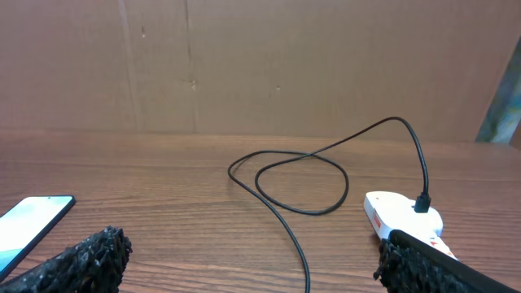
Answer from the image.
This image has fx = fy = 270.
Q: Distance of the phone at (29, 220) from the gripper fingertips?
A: 40.5 cm
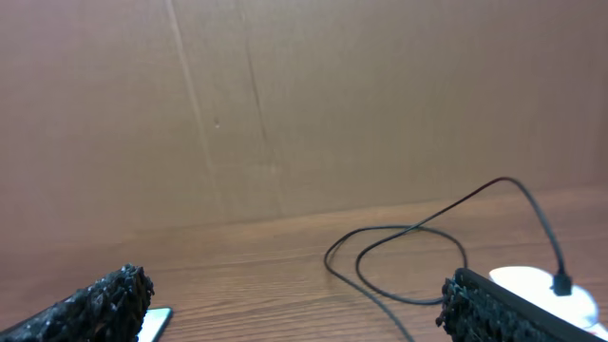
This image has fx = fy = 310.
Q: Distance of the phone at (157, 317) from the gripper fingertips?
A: 43.4 cm
